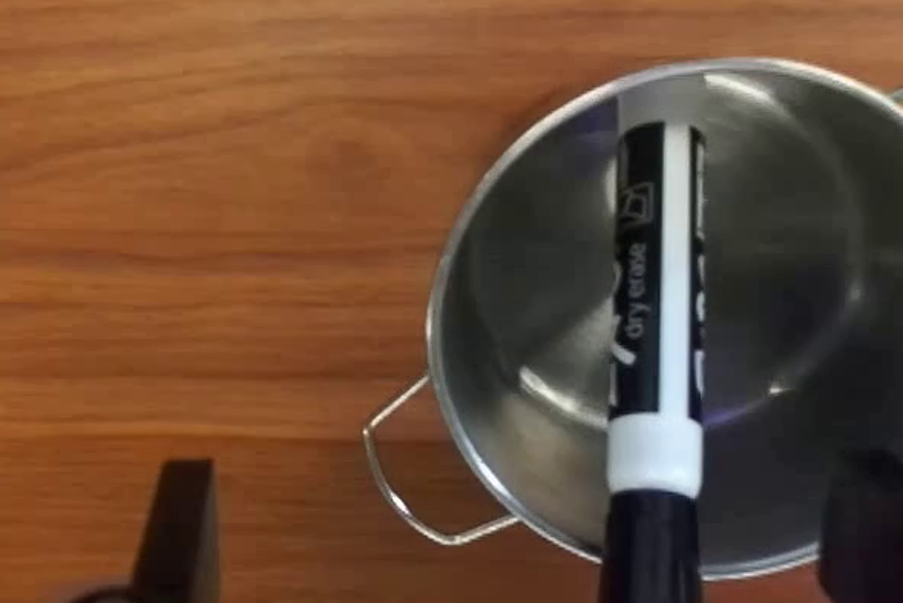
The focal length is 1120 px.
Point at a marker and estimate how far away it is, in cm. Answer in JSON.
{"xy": [655, 316], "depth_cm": 22.1}
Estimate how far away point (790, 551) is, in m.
0.21
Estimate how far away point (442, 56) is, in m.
0.27
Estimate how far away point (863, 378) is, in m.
0.24
